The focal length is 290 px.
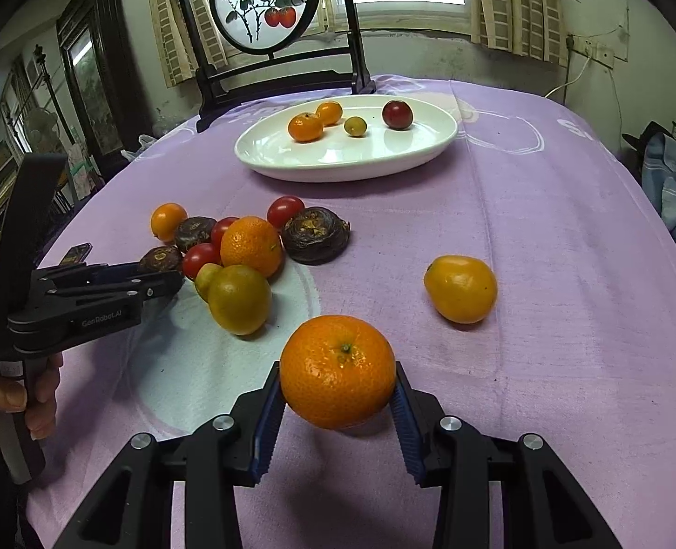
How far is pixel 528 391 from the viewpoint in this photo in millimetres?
116

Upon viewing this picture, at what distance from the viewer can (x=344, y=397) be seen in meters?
0.088

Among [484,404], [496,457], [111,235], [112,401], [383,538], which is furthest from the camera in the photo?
[111,235]

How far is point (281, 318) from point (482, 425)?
12.9 centimetres

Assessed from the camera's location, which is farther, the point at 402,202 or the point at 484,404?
the point at 402,202

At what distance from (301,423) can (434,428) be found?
78mm

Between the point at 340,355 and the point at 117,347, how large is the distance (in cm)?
19.7

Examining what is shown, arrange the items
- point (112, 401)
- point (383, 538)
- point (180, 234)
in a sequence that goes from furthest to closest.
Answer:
point (180, 234), point (112, 401), point (383, 538)

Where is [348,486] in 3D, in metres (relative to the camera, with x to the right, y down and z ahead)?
(0.005, 0.095, 0.104)

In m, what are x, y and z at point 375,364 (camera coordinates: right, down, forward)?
(0.013, 0.030, 0.093)

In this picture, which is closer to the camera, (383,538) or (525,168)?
(383,538)

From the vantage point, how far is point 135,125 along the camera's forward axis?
115.0cm

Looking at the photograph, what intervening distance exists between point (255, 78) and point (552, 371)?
1.405m

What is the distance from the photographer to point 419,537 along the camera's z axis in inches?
3.19

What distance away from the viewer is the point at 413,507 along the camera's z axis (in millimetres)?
92

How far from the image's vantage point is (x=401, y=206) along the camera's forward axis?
0.746 feet

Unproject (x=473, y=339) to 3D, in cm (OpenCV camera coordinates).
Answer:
(7.5, 3.5, 14.3)

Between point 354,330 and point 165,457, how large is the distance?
3.01 inches

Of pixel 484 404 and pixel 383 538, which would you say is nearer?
pixel 383 538

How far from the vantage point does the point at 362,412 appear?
90mm

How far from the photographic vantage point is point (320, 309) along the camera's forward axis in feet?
0.567

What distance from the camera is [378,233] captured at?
8.29 inches

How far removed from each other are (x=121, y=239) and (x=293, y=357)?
316 mm
